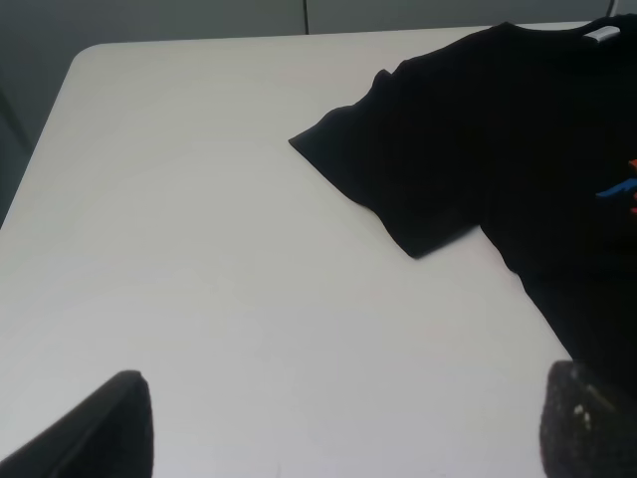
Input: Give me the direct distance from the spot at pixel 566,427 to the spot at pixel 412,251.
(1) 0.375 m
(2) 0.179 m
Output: 1
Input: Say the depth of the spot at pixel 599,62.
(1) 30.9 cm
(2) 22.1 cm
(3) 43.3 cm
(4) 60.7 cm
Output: 4
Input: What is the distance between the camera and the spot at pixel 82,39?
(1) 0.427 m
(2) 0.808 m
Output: 2
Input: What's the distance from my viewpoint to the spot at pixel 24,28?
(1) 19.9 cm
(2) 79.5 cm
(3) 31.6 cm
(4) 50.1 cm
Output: 2
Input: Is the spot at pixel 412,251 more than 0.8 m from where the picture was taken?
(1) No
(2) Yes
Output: 1
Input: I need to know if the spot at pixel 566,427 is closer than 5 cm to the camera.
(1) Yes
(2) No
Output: 2
